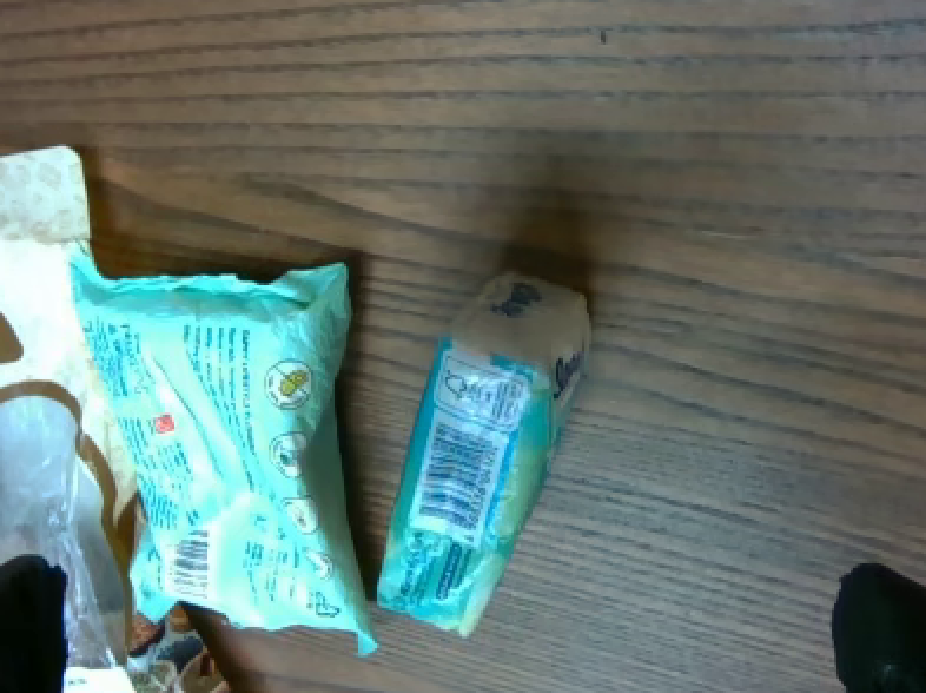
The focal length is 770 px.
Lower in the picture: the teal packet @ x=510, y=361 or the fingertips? In the picture, the fingertips appear lower than the teal packet @ x=510, y=361.
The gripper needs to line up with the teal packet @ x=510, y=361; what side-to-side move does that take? My estimate is 0.8 cm to the right.
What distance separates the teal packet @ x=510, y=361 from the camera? It's 14.9 cm away.
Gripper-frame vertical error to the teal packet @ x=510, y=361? That's 0.2 cm up, gripper frame.
